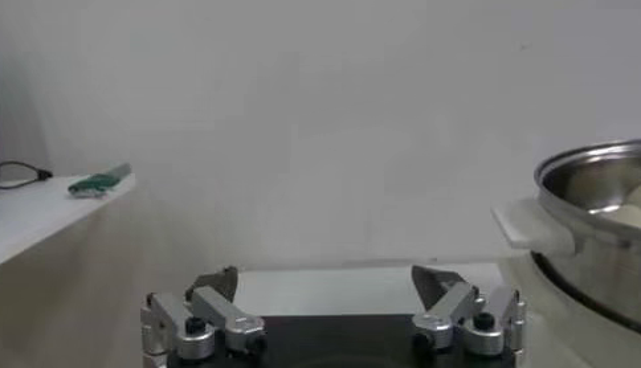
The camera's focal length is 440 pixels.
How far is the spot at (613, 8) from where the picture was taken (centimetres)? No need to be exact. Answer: 58 centimetres
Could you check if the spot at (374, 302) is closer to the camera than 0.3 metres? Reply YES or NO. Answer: NO
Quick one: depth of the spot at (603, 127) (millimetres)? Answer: 629 millimetres
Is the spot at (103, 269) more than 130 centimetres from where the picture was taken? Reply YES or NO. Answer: NO
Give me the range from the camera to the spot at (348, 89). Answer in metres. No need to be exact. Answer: 0.66 metres
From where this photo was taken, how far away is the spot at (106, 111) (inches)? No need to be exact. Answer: 29 inches
